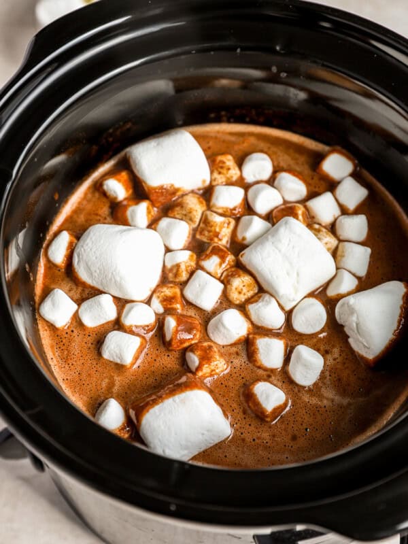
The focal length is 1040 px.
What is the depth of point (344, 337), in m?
0.43
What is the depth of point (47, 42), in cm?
42.3
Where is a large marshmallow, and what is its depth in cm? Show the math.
Location: (289, 262)
Endpoints: (250, 245), (328, 279)
Size in the image = √((328 - 250)² + (279 - 245)²) = 85 px
True size ≈ 3.5 cm
Distance = focal length × true size / size in the image = 1040 × 3.5 / 85 = 42.8 cm
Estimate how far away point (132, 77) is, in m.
0.44
